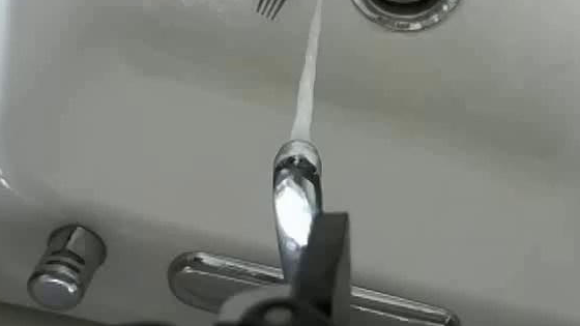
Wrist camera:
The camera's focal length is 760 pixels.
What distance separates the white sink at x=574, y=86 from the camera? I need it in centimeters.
About 72.9 centimeters.
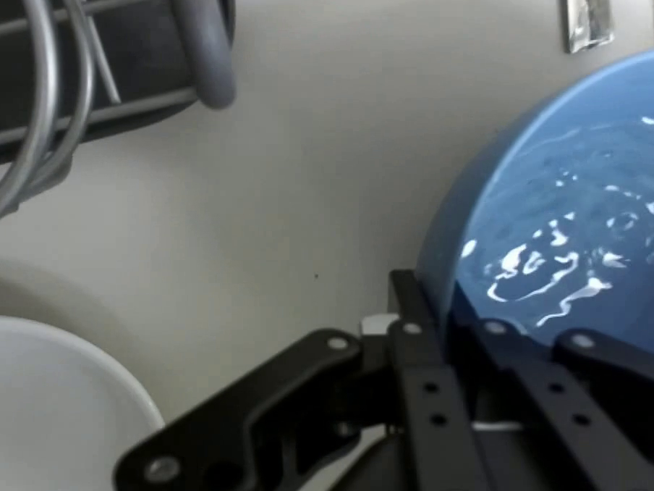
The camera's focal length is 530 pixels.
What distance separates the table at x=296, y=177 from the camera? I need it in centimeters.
About 23.2 centimeters.
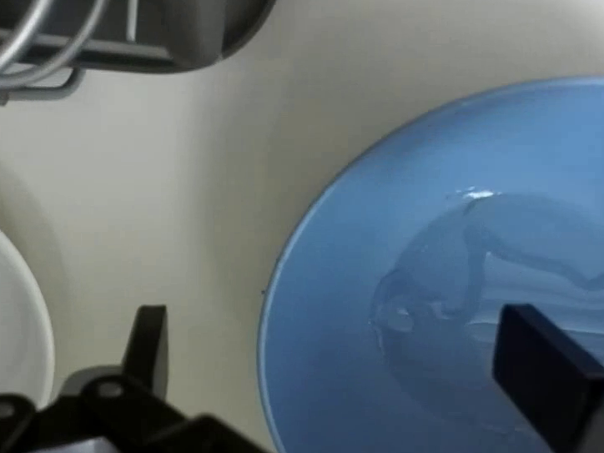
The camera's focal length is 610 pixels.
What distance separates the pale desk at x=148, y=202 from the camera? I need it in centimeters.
About 25.7 centimeters.
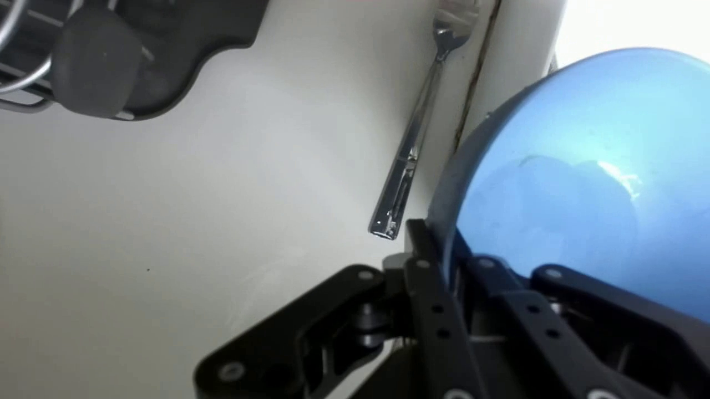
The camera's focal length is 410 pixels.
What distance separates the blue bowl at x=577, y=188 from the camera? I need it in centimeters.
About 19.3 centimeters.
